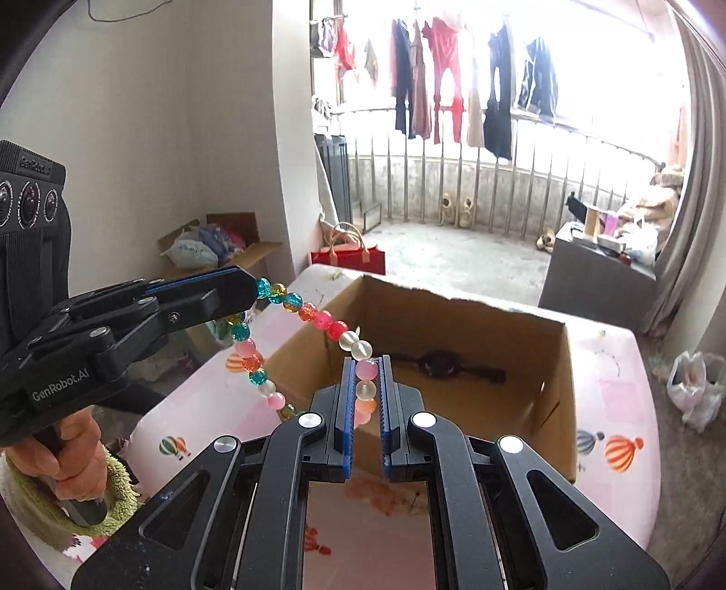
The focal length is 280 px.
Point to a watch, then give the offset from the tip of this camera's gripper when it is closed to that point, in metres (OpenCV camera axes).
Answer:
(440, 363), offset (0.099, 0.057, 0.265)

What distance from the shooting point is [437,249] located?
2.024 meters

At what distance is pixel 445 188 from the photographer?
228.9 centimetres

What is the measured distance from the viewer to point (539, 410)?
0.298m

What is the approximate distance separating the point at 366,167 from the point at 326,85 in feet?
3.175

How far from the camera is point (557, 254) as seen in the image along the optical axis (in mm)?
1130

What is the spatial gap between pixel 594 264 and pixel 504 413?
1124 mm

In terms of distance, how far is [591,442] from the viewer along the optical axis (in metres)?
0.257

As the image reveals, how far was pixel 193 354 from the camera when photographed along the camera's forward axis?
1011 mm

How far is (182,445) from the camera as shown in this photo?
0.277m

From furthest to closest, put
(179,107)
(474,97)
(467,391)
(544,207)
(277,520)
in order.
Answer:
(544,207) → (474,97) → (179,107) → (467,391) → (277,520)

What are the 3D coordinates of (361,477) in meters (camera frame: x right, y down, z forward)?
(-0.012, 0.196, 0.265)

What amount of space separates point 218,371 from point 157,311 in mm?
379

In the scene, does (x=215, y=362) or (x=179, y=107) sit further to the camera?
(x=179, y=107)

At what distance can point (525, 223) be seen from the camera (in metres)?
2.133

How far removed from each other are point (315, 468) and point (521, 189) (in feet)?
8.280

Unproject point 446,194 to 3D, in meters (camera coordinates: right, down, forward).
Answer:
(0.661, -0.940, 2.313)

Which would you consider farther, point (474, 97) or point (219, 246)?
point (474, 97)
